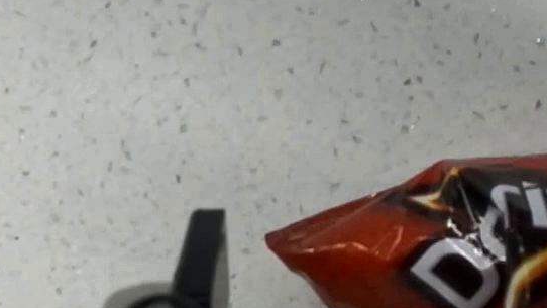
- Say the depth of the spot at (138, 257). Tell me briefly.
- Looks like 9.8 inches.
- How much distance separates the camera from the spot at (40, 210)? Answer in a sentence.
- It's about 10.0 inches away.
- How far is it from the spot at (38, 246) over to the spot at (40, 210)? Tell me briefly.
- Estimated: 0.5 inches.
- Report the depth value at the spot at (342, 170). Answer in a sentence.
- I'd estimate 9.1 inches.
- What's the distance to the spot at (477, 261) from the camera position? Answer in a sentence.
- I'd estimate 6.7 inches.
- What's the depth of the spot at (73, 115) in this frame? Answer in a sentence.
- Its depth is about 9.8 inches.
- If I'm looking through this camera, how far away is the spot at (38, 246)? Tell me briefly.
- 10.1 inches, roughly.
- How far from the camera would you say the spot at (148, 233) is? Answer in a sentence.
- Its depth is about 9.7 inches.
